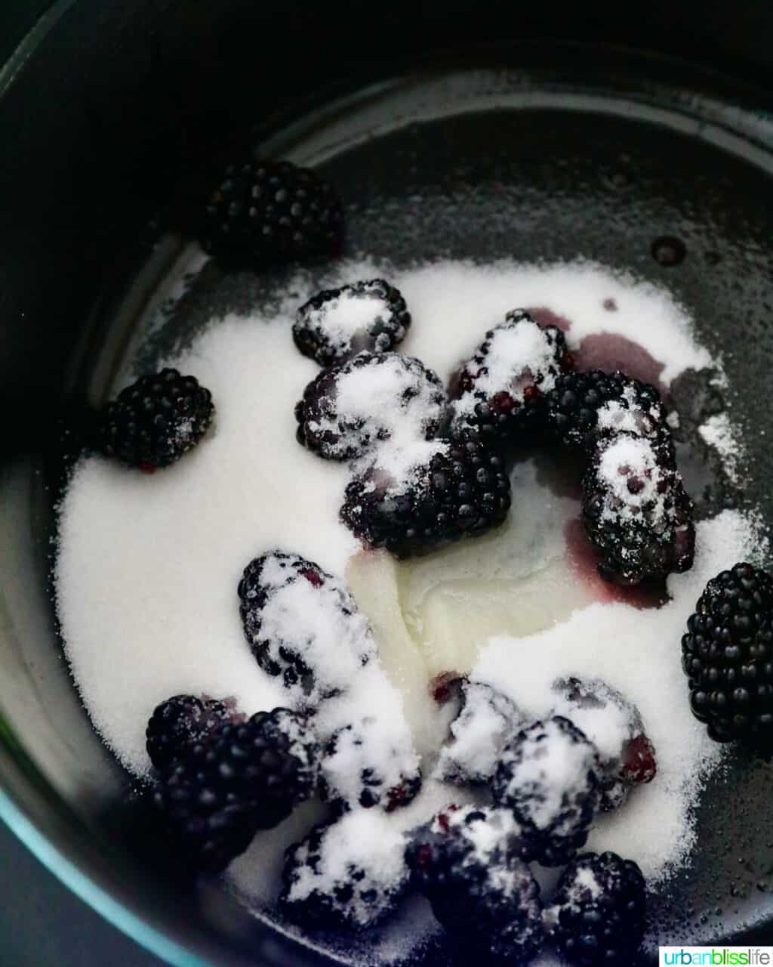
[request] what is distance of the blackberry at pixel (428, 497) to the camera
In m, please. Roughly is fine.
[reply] 0.29 m
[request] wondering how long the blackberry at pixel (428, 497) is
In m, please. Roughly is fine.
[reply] 0.03 m
